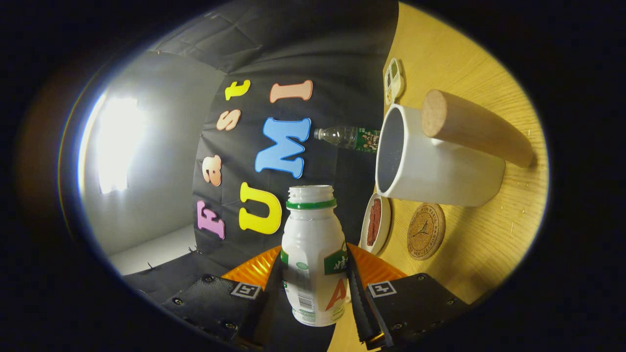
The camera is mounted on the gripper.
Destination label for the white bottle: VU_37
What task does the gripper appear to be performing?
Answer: The gripper appears to be grasping or moving a small white bottle with a green band around its neck.
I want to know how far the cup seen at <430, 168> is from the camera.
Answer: 7.0cm
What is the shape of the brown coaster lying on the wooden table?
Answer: The brown coaster is round.
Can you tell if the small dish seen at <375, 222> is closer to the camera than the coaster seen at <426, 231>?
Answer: no
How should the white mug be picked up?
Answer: By its wooden handle, keeping it upright.
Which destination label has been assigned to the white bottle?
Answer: The destination label assigned to the white bottle is VU_37.
